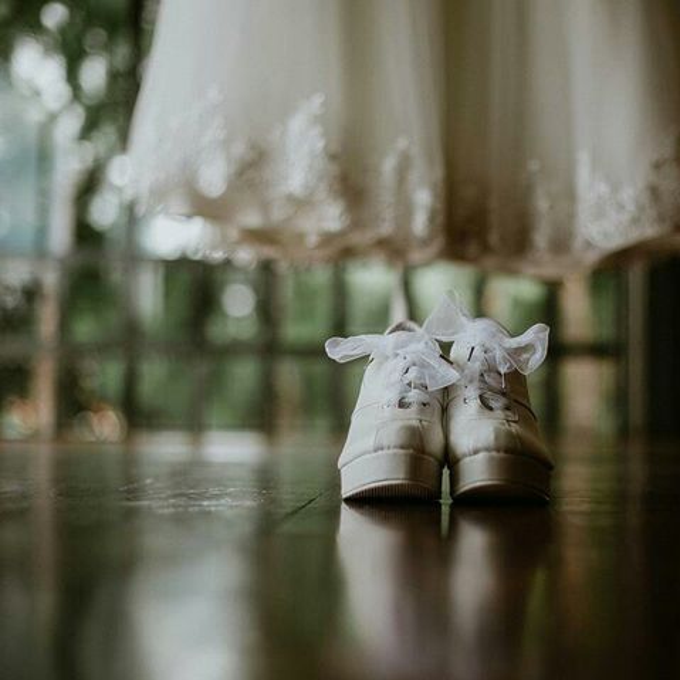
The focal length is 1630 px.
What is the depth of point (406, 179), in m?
2.04
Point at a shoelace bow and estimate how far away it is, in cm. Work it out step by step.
Position in the image: (401, 362)
Edge pixels: (330, 338), (454, 381)
Span in the image = sqrt((454 - 330)^2 + (381 - 338)^2) = 131 px
True span ≈ 12.5 cm
Distance = focal length * true span / span in the image = 1630 * 12.5 / 131 = 155.5 cm
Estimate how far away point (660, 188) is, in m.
2.05
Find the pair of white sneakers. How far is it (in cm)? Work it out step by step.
Position in the image: (445, 410)
Edge pixels: (351, 419), (530, 405)
Span in the image = sqrt((530 - 351)^2 + (419 - 405)^2) = 180 px
True span ≈ 16.7 cm
Distance = focal length * true span / span in the image = 1630 * 16.7 / 180 = 151.2 cm
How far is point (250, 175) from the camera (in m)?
2.00
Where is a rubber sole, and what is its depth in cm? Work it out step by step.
Position in the image: (392, 476)
Edge pixels: (341, 479), (440, 474)
Span in the image = sqrt((440 - 341)^2 + (479 - 474)^2) = 99 px
True span ≈ 9.1 cm
Distance = focal length * true span / span in the image = 1630 * 9.1 / 99 = 149.8 cm
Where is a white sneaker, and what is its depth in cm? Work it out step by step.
Position in the image: (491, 406)
Edge pixels: (449, 294), (507, 497)
Span in the image = sqrt((507 - 449)^2 + (497 - 294)^2) = 211 px
True span ≈ 19.7 cm
Distance = focal length * true span / span in the image = 1630 * 19.7 / 211 = 152.2 cm
